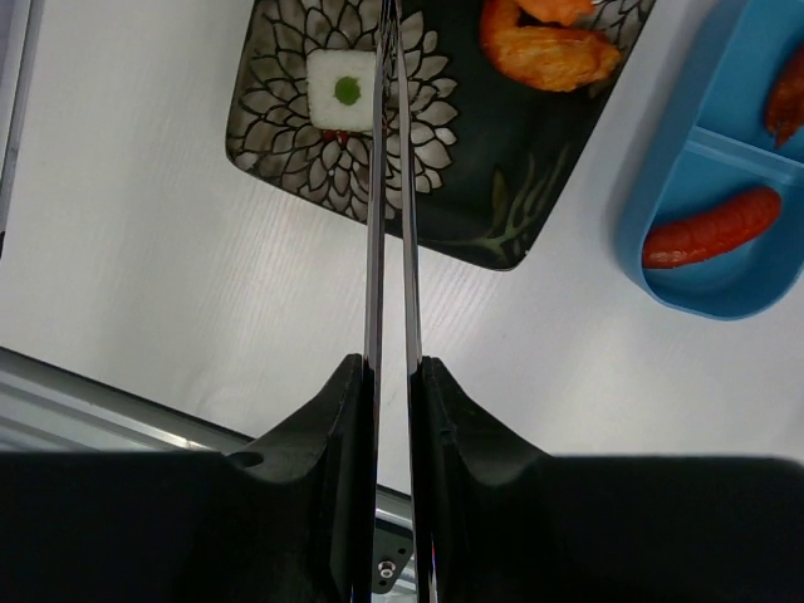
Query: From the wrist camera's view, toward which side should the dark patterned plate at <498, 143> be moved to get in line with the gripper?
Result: Left
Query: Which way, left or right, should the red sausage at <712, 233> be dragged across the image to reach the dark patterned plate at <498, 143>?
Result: Left
